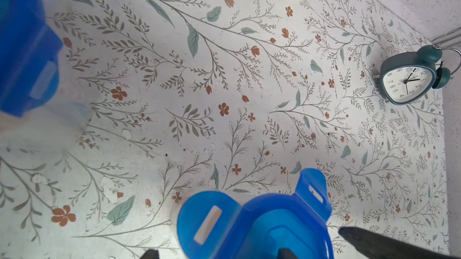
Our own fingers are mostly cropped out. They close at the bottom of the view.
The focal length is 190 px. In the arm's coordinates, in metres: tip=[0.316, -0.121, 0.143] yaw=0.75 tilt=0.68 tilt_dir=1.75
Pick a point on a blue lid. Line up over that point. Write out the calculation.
Blue lid: pixel (14, 46)
Going straight down, the gripper lands at: (176, 208)
Error right in the image ≈ -0.082 m
Error up in the image ≈ 0.084 m
Image right, in the arm's axes = (cos(yaw), sin(yaw)) = (cos(0.75), sin(0.75)) = (0.732, 0.682)
Image up, in the arm's axes = (-sin(yaw), cos(yaw)) = (-0.682, 0.732)
Move = error right * image right + error up * image up = -0.082 * (0.732, 0.682) + 0.084 * (-0.682, 0.732) = (-0.117, 0.006) m
New position = tip + move = (0.316, -0.121) + (-0.117, 0.006) = (0.199, -0.115) m
Distance to move = sqrt((-0.117)^2 + 0.006^2) = 0.117 m
Lined up already (within 0.02 m)? 0.117 >= 0.02, so no
